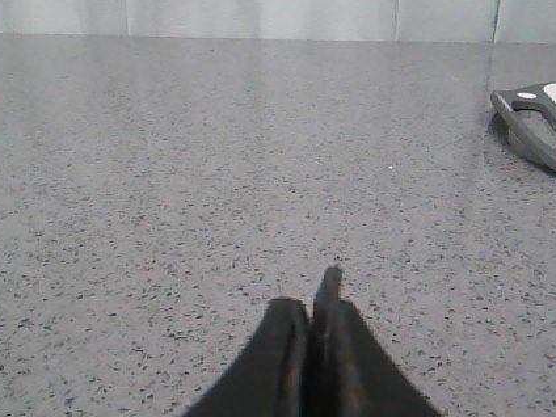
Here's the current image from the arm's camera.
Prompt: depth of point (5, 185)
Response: Point (5, 185) appears at a camera distance of 38.3 centimetres.

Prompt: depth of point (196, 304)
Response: Point (196, 304) appears at a camera distance of 26.9 centimetres.

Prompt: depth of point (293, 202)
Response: Point (293, 202) appears at a camera distance of 35.6 centimetres.

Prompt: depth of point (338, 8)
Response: Point (338, 8) appears at a camera distance of 73.8 centimetres.

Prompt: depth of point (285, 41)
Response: Point (285, 41) appears at a camera distance of 75.3 centimetres.

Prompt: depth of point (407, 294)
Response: Point (407, 294) appears at a camera distance of 27.2 centimetres.

